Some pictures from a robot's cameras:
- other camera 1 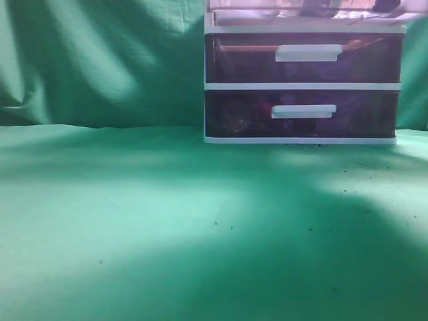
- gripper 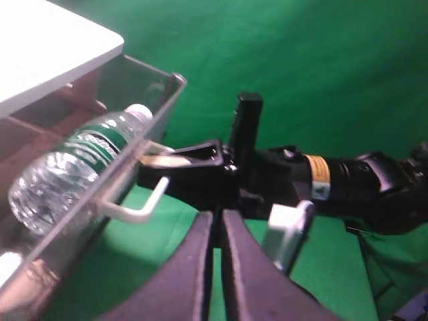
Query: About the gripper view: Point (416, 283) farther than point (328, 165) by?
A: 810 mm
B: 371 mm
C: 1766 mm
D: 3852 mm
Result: B
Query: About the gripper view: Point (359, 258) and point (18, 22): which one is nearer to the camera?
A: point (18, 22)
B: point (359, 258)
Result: A
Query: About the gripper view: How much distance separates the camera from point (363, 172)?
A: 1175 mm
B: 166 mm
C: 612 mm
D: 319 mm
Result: D
